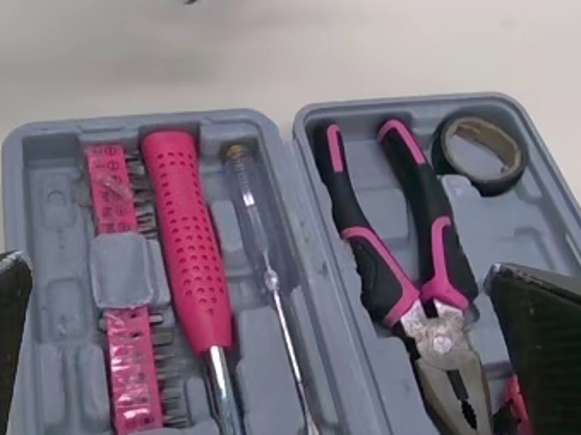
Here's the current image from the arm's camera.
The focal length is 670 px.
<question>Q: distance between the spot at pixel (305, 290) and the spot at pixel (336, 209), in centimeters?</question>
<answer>around 4.3 cm</answer>
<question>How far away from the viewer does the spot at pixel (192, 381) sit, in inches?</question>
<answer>around 9.5 in</answer>
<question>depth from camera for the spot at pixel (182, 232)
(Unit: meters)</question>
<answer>around 0.265 m</answer>
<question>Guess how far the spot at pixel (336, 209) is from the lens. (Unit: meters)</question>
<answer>around 0.288 m</answer>
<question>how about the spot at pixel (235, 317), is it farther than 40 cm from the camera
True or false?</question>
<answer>false</answer>
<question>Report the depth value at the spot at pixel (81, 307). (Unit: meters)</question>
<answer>around 0.250 m</answer>
